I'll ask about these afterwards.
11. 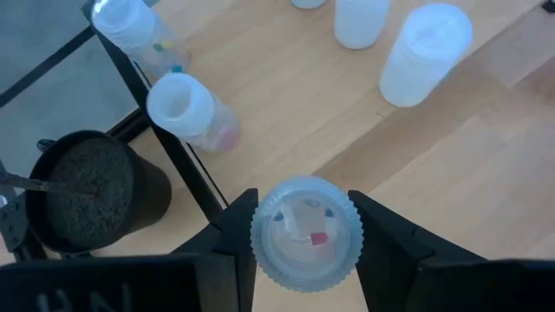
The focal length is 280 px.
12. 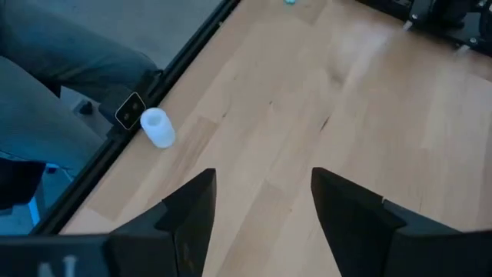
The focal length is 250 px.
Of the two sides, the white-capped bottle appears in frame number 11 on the right.
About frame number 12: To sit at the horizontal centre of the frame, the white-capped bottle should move right.
